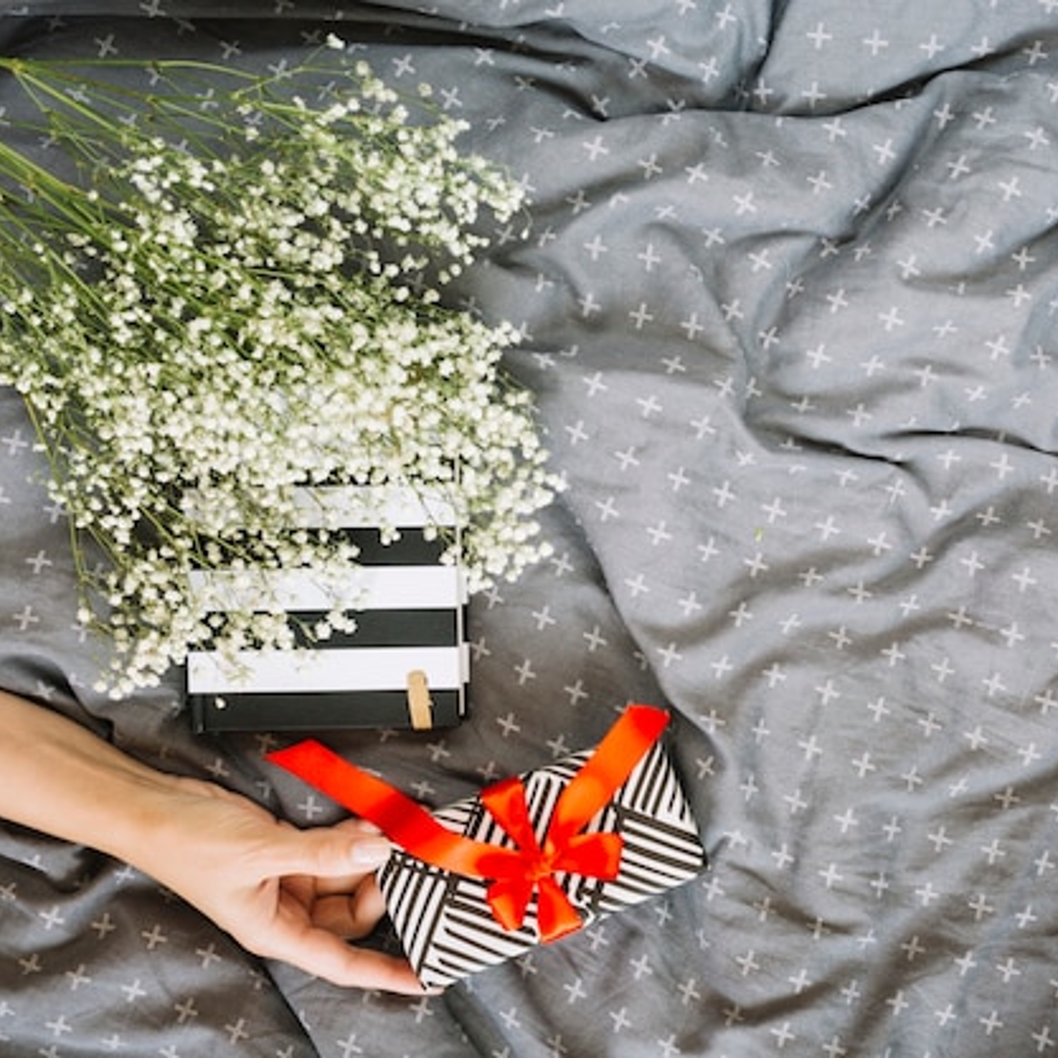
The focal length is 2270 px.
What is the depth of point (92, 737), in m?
1.182
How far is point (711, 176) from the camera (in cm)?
118.2
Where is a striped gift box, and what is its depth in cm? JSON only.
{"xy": [465, 909], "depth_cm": 113.8}
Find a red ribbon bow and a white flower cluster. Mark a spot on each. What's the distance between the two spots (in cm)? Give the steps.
Red ribbon bow: at (511, 818), depth ≈ 113.8 cm
White flower cluster: at (270, 364), depth ≈ 107.6 cm
Difference across the image ≈ 24.8 cm
Depth difference = 113.8 − 107.6 = 6.2 cm
Distance = √(difference across the image² + depth difference²) = √(24.8² + 6.2²) = 25.6 cm
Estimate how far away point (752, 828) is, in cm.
116.7
